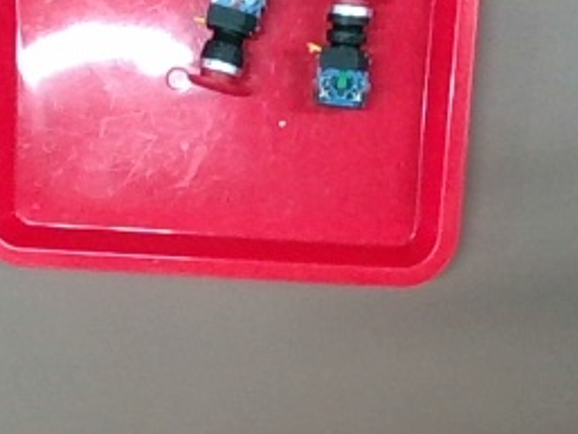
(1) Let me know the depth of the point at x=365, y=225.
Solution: approximately 622 millimetres
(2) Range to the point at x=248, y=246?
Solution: approximately 614 millimetres
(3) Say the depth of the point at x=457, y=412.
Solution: approximately 642 millimetres
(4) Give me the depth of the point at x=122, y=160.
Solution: approximately 614 millimetres
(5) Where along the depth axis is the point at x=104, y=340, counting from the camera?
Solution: approximately 631 millimetres
